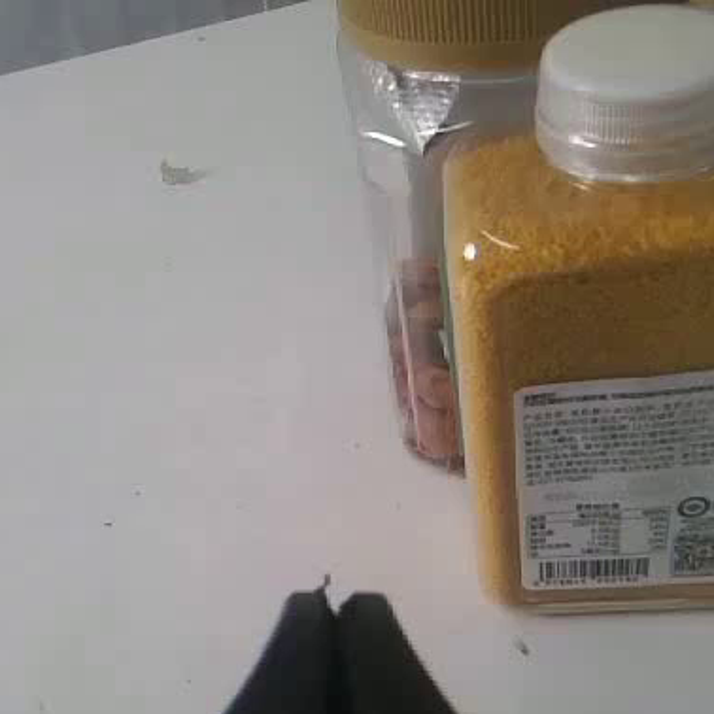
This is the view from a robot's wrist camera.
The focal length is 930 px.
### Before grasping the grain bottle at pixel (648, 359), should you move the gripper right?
yes

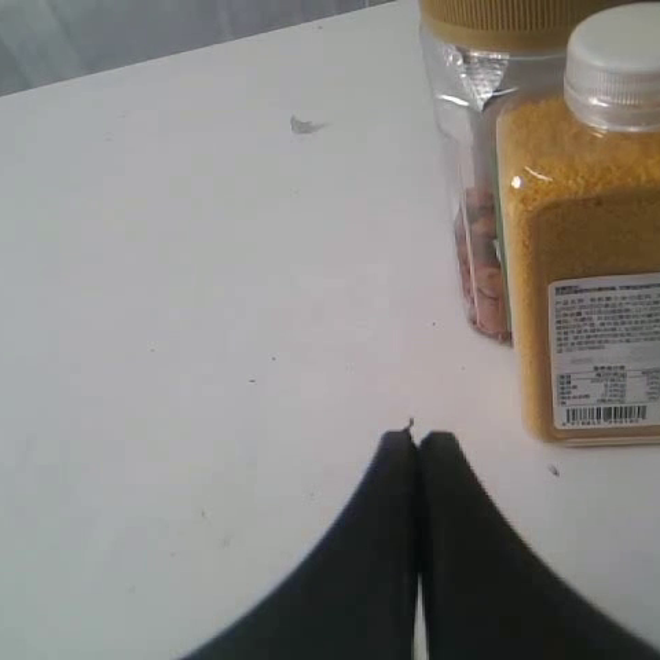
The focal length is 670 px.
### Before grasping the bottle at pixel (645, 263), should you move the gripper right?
yes

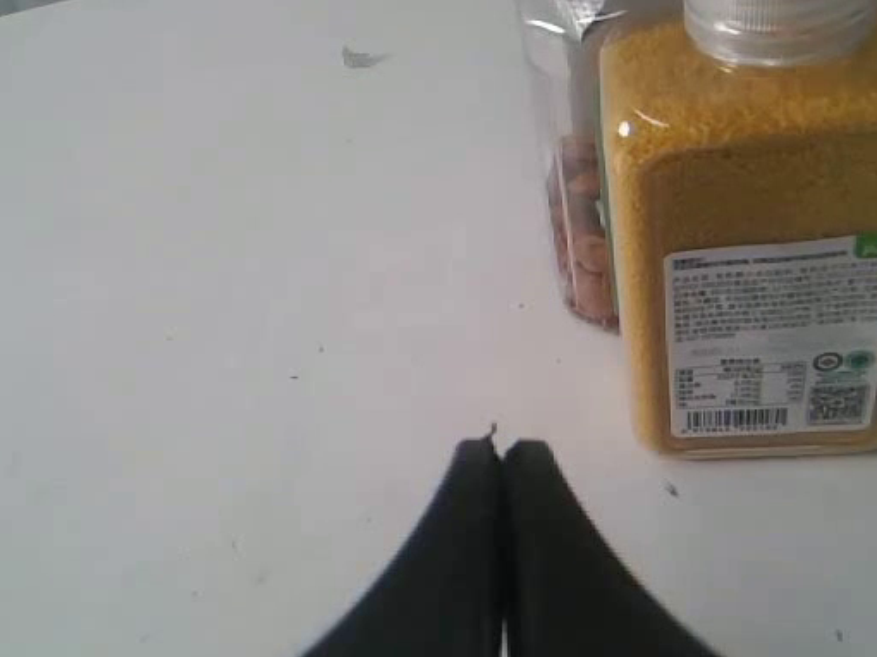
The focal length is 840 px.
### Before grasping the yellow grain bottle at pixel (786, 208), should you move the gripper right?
yes

